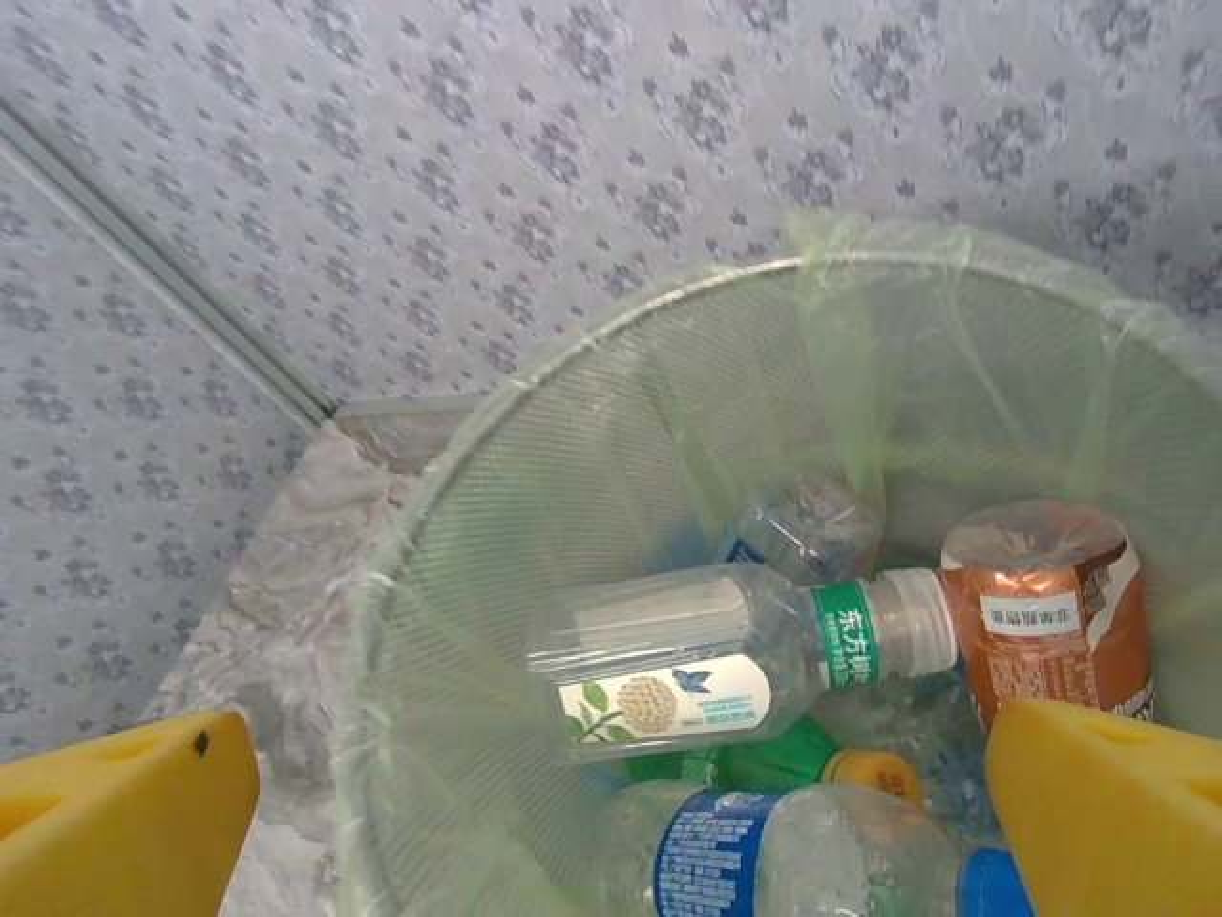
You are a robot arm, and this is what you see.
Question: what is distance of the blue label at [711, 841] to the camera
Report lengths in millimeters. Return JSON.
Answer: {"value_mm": 227}

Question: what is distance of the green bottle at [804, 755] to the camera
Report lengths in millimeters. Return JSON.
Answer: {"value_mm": 284}

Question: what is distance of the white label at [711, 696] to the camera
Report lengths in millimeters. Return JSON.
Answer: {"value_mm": 274}

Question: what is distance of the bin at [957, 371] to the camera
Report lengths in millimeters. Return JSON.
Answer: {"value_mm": 261}

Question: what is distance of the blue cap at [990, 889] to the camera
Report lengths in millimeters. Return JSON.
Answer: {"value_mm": 177}

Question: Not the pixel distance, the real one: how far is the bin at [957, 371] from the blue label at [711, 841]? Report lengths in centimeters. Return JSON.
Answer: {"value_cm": 17.7}

